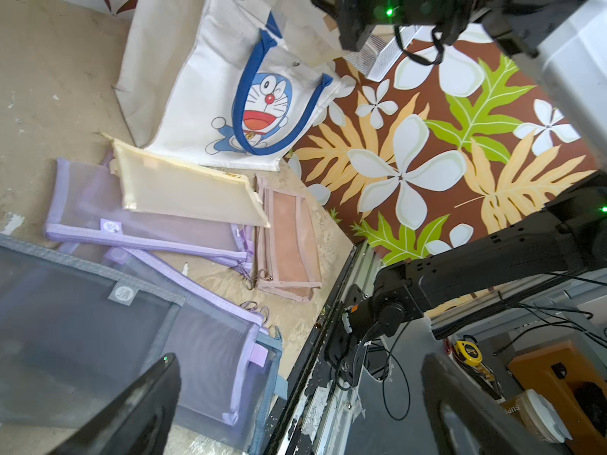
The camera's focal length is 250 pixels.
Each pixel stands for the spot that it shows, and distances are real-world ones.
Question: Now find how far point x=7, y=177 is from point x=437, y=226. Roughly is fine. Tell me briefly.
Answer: As the crow flies, point x=437, y=226 to point x=7, y=177 is 75 cm.

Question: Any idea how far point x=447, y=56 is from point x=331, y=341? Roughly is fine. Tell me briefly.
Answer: As the crow flies, point x=447, y=56 to point x=331, y=341 is 58 cm.

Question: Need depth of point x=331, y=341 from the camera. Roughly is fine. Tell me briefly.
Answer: Along the camera's viewing axis, point x=331, y=341 is 43 cm out.

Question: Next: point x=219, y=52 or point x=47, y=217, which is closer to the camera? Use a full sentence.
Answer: Weighing point x=219, y=52 against point x=47, y=217 for camera distance, the nearer is point x=47, y=217.

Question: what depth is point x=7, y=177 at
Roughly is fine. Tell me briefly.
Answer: The camera's distance to point x=7, y=177 comes out to 26 cm.

